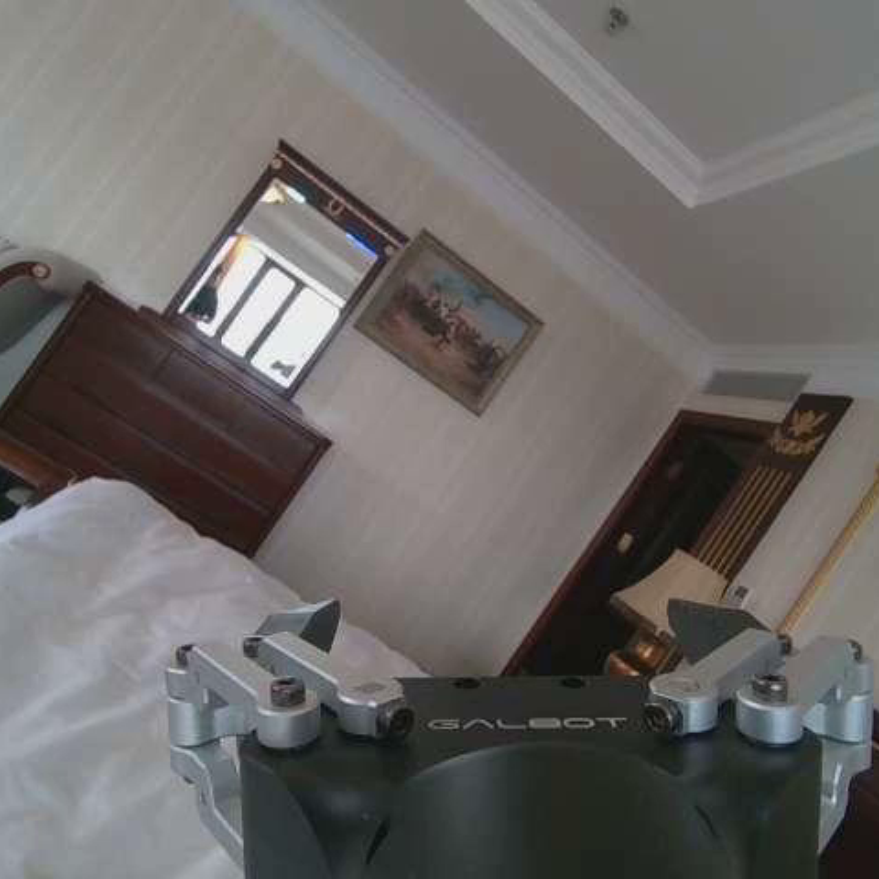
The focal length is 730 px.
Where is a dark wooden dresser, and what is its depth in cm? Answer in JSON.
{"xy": [127, 401], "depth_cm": 288.4}
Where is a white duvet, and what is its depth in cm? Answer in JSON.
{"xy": [26, 649], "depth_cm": 80.4}
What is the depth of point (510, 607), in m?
3.927
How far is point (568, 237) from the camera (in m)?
3.721
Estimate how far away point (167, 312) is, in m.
3.257
